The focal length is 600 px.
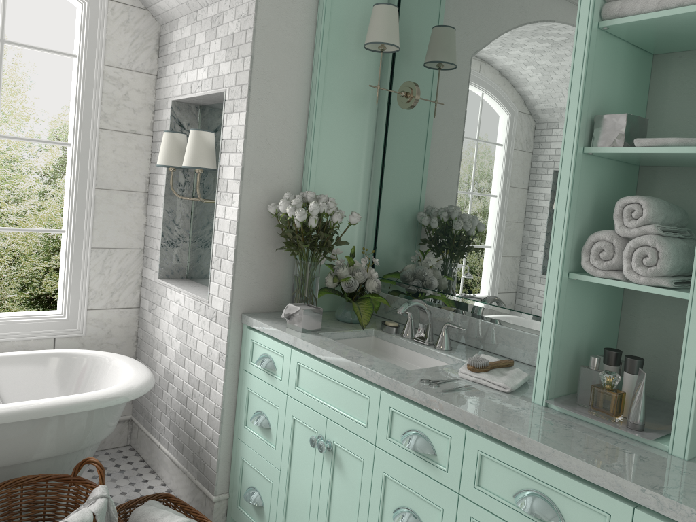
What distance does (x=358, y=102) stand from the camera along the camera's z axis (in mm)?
3264

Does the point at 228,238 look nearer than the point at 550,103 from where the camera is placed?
No

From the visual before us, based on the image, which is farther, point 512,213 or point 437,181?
point 437,181

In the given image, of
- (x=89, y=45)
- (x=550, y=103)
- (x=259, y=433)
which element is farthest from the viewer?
(x=89, y=45)

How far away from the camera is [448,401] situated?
1.97 metres

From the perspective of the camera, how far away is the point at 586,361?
2.14 metres

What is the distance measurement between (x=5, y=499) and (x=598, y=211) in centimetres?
257

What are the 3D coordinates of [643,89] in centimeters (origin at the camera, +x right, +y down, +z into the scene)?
(107, -53, 218)

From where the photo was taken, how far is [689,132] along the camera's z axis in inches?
82.4

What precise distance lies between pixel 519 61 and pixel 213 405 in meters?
2.22

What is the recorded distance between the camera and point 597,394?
1424 centimetres

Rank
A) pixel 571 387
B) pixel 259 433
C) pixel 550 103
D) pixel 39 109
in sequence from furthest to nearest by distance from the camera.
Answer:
pixel 39 109
pixel 259 433
pixel 550 103
pixel 571 387

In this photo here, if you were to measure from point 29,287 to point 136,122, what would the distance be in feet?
18.0

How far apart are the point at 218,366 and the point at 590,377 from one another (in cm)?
320

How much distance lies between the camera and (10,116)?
7.80 meters

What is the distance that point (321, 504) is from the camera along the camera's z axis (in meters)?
2.47

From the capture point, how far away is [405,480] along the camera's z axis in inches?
82.6

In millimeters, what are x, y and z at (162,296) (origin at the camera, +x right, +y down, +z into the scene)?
(-1126, 366, 3649)

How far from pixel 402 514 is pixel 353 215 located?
1.34 meters

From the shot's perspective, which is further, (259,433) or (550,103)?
(259,433)

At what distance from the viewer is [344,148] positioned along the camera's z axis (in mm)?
3237

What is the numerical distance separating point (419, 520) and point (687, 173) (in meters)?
1.51

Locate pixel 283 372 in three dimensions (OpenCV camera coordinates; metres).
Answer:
(-0.29, 0.62, 2.72)
